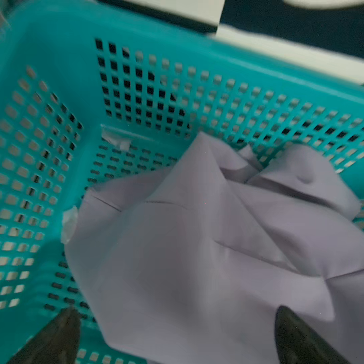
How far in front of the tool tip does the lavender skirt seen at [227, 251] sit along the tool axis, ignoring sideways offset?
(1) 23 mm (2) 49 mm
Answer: 2
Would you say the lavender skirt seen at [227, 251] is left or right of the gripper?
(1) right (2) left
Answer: 1
